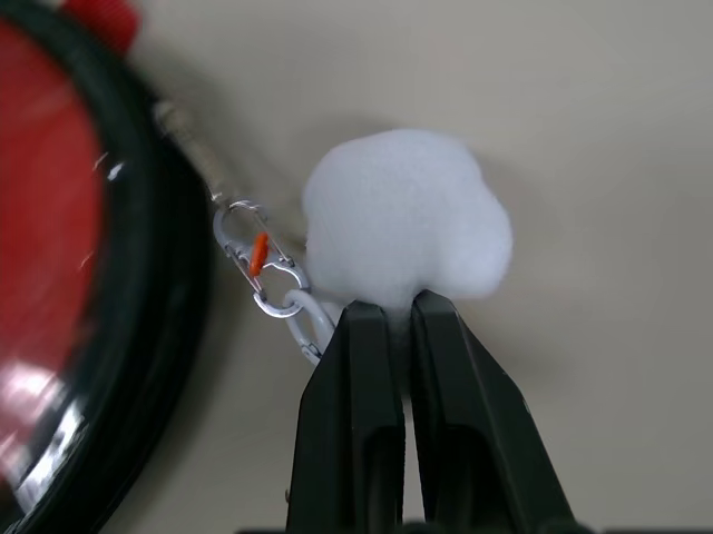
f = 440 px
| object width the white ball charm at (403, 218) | 4.4 centimeters |
